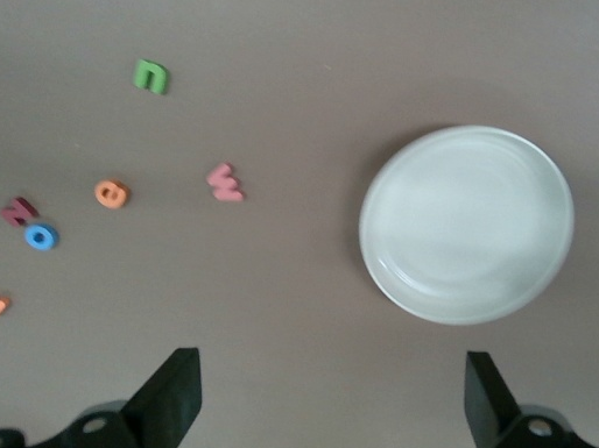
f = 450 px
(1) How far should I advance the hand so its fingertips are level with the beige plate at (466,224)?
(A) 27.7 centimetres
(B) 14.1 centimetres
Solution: A
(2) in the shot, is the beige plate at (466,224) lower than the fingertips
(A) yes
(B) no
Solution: B
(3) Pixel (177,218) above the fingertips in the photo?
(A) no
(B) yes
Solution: B
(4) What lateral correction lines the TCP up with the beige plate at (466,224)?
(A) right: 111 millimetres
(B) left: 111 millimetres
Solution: A
